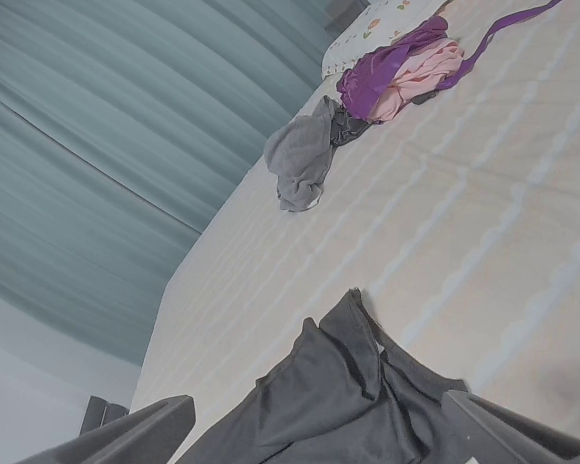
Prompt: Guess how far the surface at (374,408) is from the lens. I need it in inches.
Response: Approximately 7.6 in.

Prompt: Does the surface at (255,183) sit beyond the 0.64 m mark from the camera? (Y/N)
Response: Y.

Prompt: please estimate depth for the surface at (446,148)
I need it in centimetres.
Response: It's roughly 32.4 cm from the lens.

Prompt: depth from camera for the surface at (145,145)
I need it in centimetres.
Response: Somewhere near 157.8 cm.

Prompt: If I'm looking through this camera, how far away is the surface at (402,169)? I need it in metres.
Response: Roughly 0.379 m from the viewpoint.

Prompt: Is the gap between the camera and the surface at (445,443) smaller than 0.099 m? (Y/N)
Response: N.

